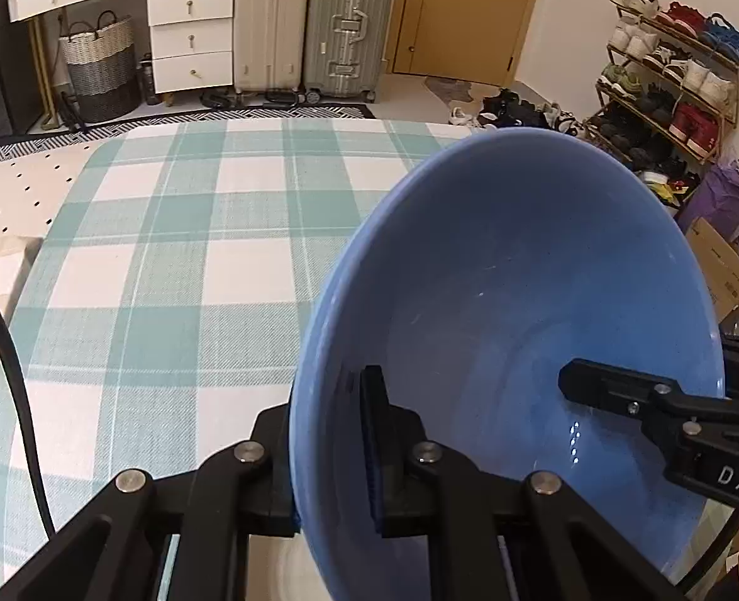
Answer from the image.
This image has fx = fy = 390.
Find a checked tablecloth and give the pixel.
<174, 272>
